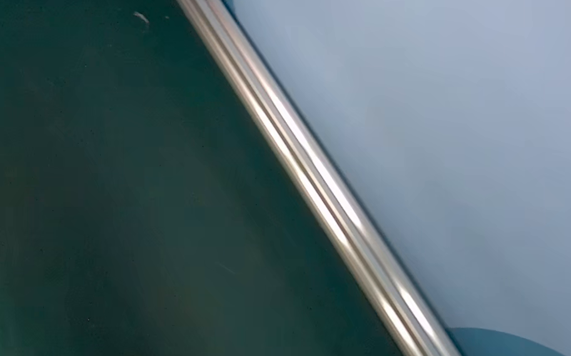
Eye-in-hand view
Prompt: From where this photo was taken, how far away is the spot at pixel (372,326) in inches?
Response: around 19.4 in

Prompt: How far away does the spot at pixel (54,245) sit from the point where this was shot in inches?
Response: around 14.4 in

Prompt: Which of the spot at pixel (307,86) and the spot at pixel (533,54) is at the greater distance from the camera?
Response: the spot at pixel (307,86)

